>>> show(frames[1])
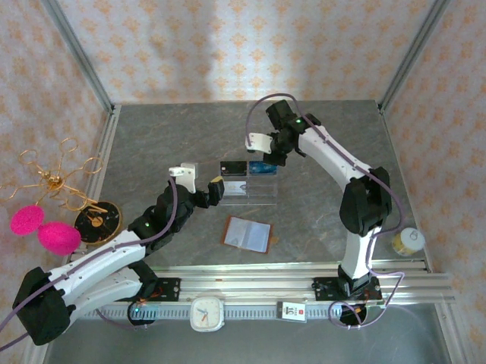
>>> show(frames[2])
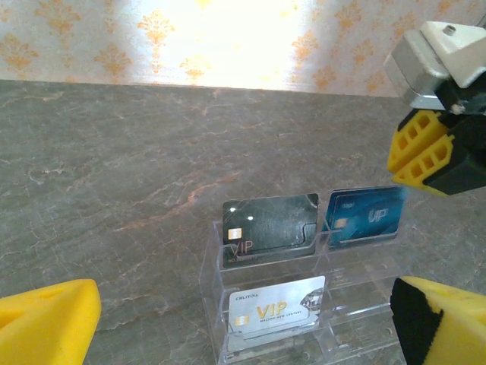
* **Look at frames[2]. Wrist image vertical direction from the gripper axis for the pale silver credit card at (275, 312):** Down.
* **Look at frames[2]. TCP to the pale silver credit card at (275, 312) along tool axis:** 0.105m.
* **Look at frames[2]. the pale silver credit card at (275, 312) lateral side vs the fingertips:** Right.
